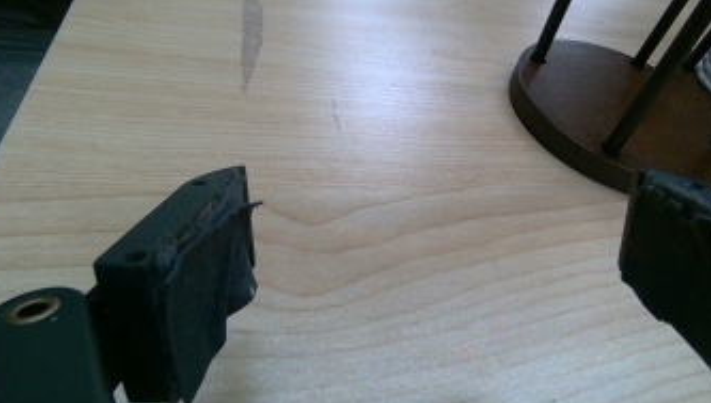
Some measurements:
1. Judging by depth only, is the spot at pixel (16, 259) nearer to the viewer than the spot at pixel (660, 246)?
No.
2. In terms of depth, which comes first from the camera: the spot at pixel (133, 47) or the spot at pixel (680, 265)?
The spot at pixel (680, 265).
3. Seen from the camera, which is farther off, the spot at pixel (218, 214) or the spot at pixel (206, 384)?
The spot at pixel (206, 384).
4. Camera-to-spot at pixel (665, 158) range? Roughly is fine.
19 cm.
